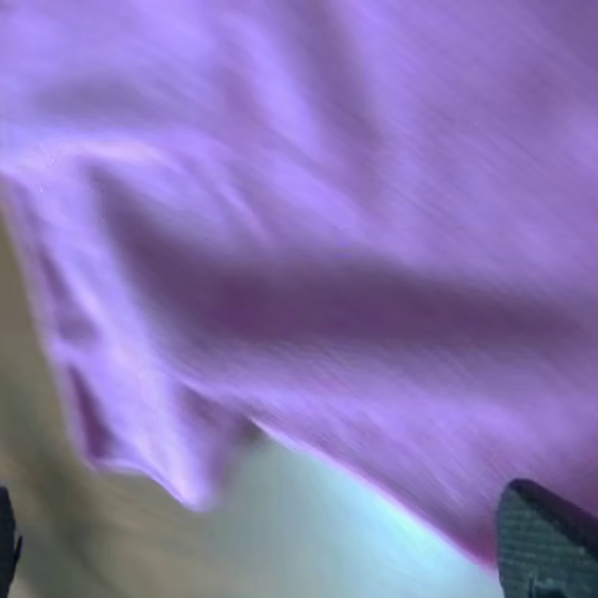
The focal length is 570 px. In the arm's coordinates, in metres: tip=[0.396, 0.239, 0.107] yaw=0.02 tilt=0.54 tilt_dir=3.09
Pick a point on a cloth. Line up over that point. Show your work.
Cloth: at (411, 226)
Going straight down, the gripper lands at: (433, 306)
Gap right in the image ≈ -0.009 m
Gap up in the image ≈ 0.025 m
Image right, in the arm's axes = (cos(yaw), sin(yaw)) = (cos(0.02), sin(0.02)) = (1.000, 0.020)
Image up, in the arm's axes = (-sin(yaw), cos(yaw)) = (-0.020, 1.000)
Move = gap right × image right + gap up × image up = -0.009 × (1.000, 0.020) + 0.025 × (-0.020, 1.000) = (-0.009, 0.025) m
Goal = tip + move = (0.396, 0.239) + (-0.009, 0.025) = (0.387, 0.264) m
Length of the move = √((-0.009)² + 0.025²) = 0.027 m
Lined up to begin with (within 0.02 m)? 0.027 ≥ 0.02, so no
